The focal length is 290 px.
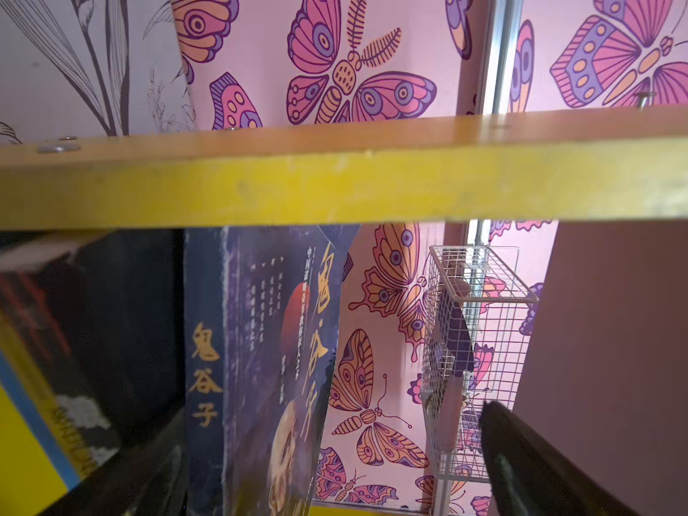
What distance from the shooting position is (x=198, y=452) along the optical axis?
0.254 ft

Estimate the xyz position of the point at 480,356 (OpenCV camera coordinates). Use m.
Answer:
(0.255, 0.172, 0.549)

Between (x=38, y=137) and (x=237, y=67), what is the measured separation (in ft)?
0.860

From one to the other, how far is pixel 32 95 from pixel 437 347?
0.456m

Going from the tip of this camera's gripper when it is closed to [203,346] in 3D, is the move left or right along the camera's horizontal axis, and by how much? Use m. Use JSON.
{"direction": "left", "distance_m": 0.032}

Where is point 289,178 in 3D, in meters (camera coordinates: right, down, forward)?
(-0.009, -0.012, 0.048)

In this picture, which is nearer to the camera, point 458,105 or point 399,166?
point 399,166

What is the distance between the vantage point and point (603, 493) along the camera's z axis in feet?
0.216

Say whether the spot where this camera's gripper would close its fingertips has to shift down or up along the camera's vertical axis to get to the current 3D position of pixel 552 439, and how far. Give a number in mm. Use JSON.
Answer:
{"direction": "down", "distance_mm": 105}

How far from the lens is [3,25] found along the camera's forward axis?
185mm

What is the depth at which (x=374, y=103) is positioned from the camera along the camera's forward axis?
0.399 meters

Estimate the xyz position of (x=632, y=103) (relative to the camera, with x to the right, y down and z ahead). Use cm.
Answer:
(37.9, -19.0, 38.1)

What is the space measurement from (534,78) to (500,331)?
1.232 ft

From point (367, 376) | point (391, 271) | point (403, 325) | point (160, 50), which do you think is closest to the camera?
point (160, 50)

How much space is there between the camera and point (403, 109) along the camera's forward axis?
1.311 feet

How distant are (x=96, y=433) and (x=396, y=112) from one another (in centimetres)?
42.5

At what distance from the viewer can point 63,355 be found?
0.197ft

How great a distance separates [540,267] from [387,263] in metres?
0.248

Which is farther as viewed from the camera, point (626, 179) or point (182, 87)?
point (182, 87)

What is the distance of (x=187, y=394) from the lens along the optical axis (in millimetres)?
73

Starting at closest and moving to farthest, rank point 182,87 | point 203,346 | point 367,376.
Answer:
1. point 203,346
2. point 182,87
3. point 367,376

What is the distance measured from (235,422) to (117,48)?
35.4 centimetres

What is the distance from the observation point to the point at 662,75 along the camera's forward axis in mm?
367

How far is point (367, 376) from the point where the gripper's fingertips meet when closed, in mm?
522

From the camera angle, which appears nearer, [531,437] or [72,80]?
[531,437]

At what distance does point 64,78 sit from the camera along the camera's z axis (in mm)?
223

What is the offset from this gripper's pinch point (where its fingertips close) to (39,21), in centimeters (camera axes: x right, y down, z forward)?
(-22.2, -21.1, 10.9)
